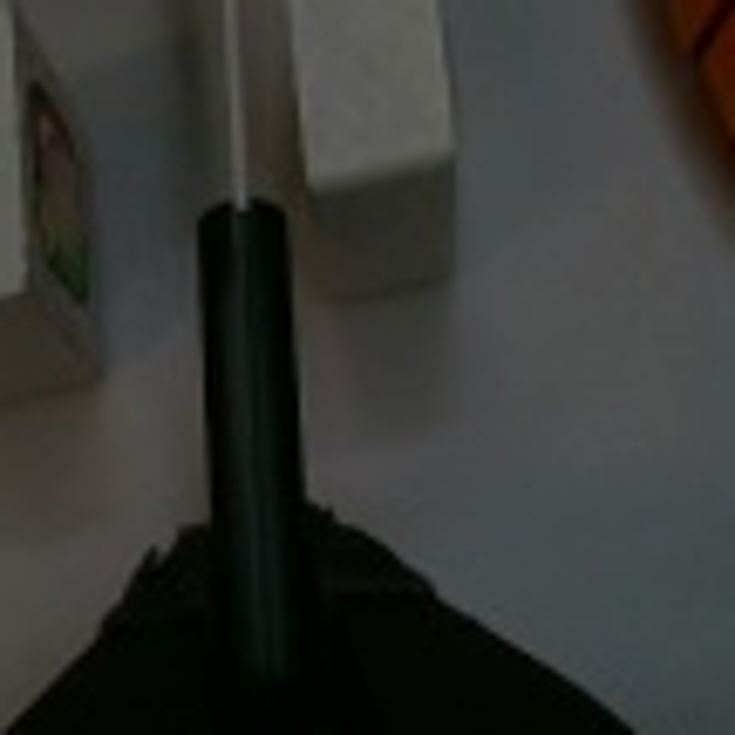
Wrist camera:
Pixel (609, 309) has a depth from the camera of 188 mm.
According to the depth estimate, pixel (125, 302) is 197 mm from the camera.
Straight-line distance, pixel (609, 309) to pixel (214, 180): 73 mm.
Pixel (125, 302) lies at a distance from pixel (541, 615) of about 85 mm.
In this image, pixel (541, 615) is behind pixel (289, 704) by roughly 60 mm.
